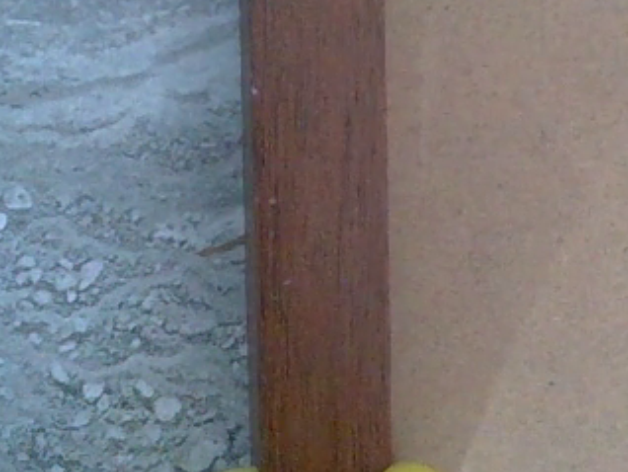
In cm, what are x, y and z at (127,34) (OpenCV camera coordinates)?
(-2.3, -2.5, 9.5)

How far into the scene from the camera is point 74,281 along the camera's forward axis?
9.6 cm

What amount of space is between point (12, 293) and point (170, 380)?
0.073ft

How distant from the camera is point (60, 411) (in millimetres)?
97

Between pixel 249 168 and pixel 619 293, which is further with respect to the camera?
pixel 619 293

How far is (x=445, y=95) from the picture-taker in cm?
10.2

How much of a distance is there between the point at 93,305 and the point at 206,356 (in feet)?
0.051

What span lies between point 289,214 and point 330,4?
2.4 cm

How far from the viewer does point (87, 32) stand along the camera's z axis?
9.5 centimetres

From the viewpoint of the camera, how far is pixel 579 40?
0.341 ft

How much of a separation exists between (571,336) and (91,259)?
0.065 m

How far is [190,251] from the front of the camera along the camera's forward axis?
98 millimetres

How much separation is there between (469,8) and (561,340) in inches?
1.82

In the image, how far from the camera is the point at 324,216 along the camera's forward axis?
8.7cm

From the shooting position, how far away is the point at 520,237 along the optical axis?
104 mm

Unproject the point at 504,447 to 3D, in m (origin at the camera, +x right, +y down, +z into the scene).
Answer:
(0.026, 0.029, 0.106)

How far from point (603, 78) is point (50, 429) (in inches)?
3.38

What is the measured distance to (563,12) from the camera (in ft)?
0.339

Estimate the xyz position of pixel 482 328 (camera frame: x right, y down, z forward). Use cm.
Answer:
(2.3, 1.2, 10.4)
